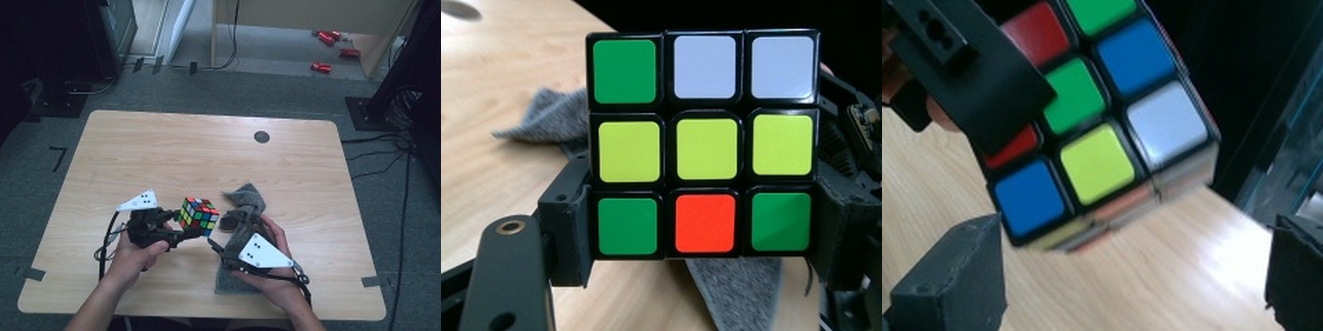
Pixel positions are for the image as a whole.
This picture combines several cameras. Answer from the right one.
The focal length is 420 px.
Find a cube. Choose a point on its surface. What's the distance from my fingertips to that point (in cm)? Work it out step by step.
Where the fingertips would meet: at (1135, 241), depth ≈ 11.2 cm
Cube: at (1100, 110), depth ≈ 10.0 cm
Forward = object depth - fingertip depth = 10.0 - 11.2 = -1.2 cm
Right of the fingertips ≈ -0.9 cm
Down from the fingertips ≈ -3.2 cm
Distance = sqrt(forward^2 + right^2 + down^2) = sqrt((-1.2)^2 + (-0.9)^2 + (-3.2)^2) = 3.5 cm
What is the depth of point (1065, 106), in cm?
10.2
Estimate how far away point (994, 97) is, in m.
0.10
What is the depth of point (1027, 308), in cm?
25.6
